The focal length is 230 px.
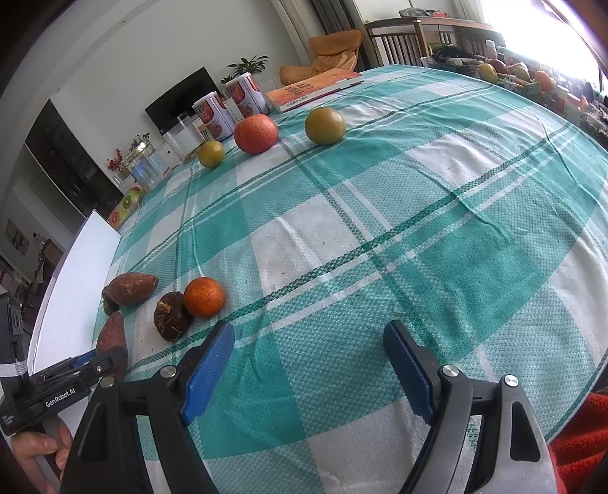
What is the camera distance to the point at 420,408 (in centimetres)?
6.3

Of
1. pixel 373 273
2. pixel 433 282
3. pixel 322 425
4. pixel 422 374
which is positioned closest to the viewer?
pixel 422 374

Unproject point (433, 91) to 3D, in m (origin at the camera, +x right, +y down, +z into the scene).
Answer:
(0.212, -0.286, 0.274)

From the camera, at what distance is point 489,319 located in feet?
0.313

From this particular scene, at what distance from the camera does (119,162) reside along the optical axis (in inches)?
82.19

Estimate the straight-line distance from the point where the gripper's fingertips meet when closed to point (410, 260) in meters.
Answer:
0.073

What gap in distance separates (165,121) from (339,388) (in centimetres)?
310.4

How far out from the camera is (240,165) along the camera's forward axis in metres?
0.324

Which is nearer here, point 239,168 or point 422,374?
point 422,374

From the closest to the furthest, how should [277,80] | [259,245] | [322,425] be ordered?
1. [322,425]
2. [259,245]
3. [277,80]

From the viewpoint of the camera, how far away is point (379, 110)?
276mm

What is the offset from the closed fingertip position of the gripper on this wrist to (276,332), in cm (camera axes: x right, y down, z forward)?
(-2.1, 0.9, 1.4)

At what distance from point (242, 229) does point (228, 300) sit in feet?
0.258

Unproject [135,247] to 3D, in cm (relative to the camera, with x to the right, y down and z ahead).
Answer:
(-30.7, -2.5, 33.2)

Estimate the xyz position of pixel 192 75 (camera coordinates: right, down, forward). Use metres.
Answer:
(-1.311, -2.111, 1.773)

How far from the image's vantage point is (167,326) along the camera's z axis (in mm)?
159

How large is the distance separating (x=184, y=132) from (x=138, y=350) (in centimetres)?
48.6

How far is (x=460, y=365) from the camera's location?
3.57 inches

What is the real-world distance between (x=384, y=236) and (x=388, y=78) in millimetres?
453

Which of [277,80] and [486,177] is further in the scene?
[277,80]

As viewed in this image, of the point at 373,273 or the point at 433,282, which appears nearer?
the point at 433,282

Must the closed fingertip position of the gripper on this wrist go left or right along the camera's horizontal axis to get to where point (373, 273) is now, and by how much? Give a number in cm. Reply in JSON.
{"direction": "right", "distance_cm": 4.0}

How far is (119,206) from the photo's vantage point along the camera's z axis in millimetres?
457

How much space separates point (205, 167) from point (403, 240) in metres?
0.364

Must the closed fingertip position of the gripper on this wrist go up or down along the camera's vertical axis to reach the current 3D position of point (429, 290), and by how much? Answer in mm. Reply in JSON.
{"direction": "up", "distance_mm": 20}

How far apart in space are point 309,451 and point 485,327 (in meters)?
0.113

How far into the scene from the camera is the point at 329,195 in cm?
20.2
